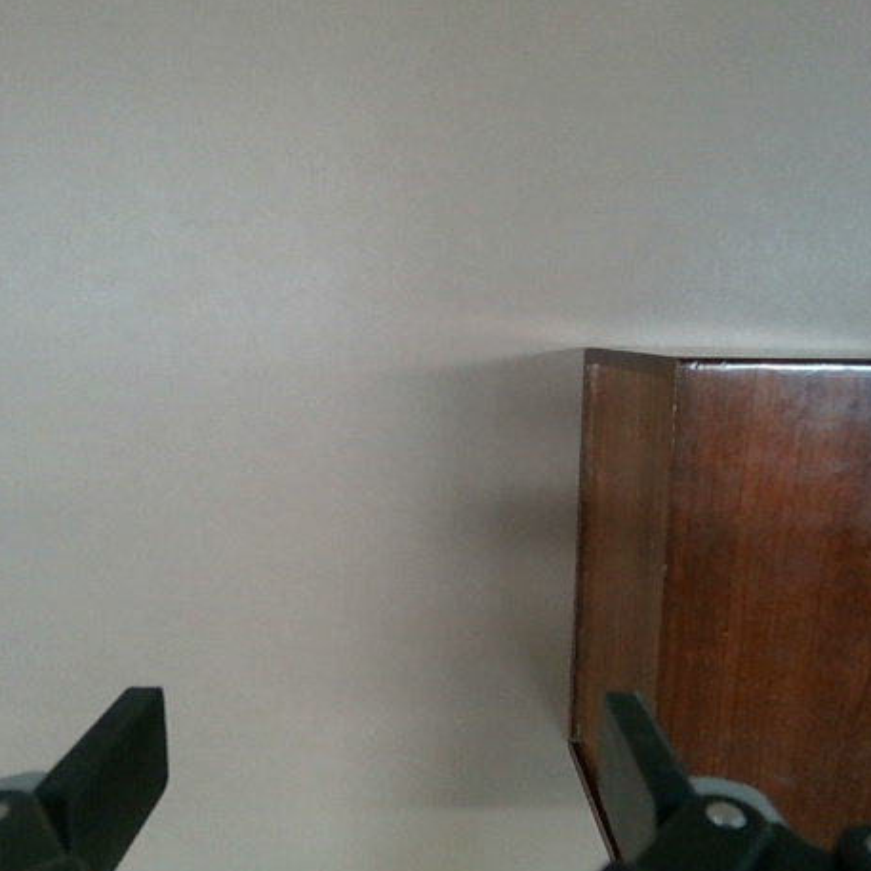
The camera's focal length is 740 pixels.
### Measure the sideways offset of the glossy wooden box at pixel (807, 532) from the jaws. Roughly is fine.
About 0.22 meters to the right.

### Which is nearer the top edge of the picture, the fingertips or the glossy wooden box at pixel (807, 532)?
The glossy wooden box at pixel (807, 532) is nearer the top of the picture than the fingertips.

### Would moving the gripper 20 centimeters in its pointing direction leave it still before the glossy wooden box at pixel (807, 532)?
yes

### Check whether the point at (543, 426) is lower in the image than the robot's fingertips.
No.

